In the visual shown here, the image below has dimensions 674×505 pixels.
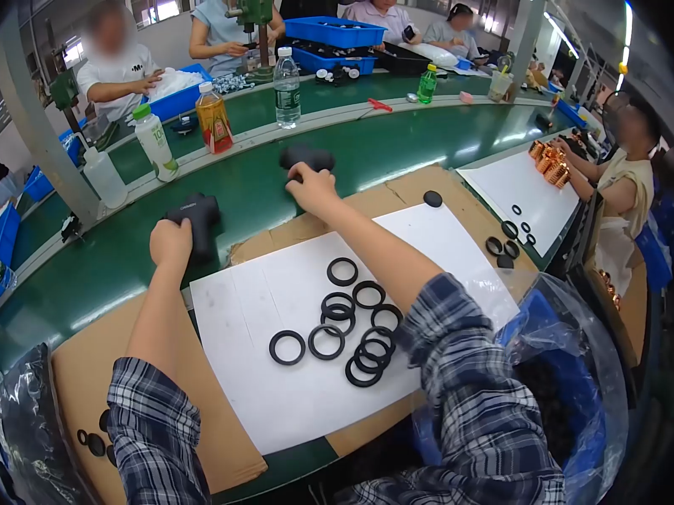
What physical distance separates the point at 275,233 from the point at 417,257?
25.3 centimetres

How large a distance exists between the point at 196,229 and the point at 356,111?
1.910ft

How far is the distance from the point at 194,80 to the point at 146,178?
0.521 meters

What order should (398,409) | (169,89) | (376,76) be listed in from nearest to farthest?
1. (398,409)
2. (169,89)
3. (376,76)

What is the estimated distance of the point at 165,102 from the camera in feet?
2.004

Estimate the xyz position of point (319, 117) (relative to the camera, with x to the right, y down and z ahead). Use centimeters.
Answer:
(-4.5, -38.4, 66.3)

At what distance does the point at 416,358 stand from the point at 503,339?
23.4cm

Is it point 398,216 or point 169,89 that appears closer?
point 398,216

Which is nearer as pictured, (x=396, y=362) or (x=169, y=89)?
(x=396, y=362)

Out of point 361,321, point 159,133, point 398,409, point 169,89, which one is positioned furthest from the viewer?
point 169,89

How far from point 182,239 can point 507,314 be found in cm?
56.1

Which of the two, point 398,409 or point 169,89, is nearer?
point 398,409

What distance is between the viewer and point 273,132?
61.9 cm

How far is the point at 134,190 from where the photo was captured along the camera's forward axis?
1.569 feet

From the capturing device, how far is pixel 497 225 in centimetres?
50.6

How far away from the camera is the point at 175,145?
24.63 inches

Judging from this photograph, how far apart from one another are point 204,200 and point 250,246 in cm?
13.0

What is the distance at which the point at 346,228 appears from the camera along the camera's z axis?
0.348 meters

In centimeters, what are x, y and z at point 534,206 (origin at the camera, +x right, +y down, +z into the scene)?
(56.3, -13.1, 56.6)

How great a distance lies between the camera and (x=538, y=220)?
539mm

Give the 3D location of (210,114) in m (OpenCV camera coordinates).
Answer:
(-0.277, -0.311, 0.464)

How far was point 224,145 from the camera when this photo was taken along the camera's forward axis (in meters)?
0.555

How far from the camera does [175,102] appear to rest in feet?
2.141
